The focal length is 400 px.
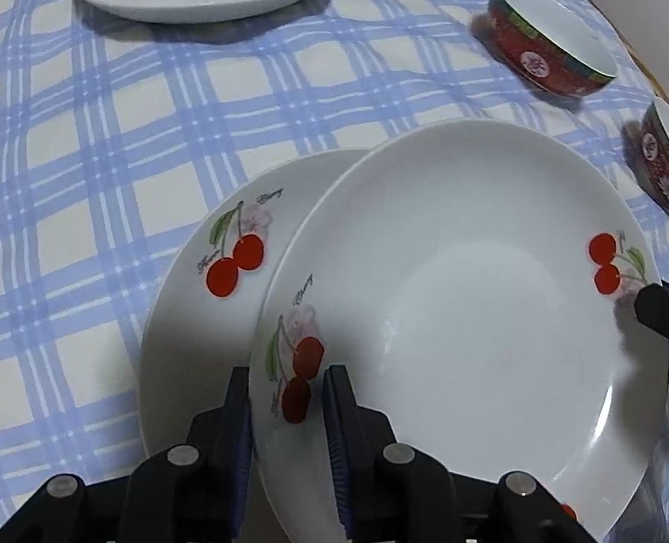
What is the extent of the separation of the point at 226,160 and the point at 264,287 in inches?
2.42

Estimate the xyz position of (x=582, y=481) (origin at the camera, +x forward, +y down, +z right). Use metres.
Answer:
(0.143, 0.097, 0.120)

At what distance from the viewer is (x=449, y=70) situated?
0.222 metres

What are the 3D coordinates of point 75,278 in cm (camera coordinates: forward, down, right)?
(14.0, 0.3, -10.6)

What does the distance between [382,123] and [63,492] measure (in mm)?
204

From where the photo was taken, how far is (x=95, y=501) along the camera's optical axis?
6.1 cm

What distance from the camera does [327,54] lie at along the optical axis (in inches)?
8.01

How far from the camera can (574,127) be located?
0.233 metres

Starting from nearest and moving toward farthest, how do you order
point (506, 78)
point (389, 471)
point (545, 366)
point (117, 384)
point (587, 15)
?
point (389, 471) < point (117, 384) < point (545, 366) < point (506, 78) < point (587, 15)

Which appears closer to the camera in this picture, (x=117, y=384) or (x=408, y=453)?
(x=408, y=453)

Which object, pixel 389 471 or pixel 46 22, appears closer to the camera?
pixel 389 471

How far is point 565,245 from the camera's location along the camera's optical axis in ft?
0.517

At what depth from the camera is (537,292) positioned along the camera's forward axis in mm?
159

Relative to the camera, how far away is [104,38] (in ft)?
0.581

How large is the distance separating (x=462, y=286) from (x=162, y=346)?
112 millimetres

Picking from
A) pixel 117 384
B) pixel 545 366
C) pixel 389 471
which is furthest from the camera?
pixel 545 366

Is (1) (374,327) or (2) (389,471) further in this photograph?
(1) (374,327)

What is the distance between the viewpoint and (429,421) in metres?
0.142

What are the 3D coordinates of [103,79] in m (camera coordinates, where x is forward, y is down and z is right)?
(0.168, -0.103, -0.119)

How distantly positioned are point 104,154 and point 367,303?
0.135 meters

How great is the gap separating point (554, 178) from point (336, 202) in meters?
0.096

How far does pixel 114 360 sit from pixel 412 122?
0.185m

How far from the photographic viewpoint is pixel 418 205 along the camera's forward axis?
0.143 meters
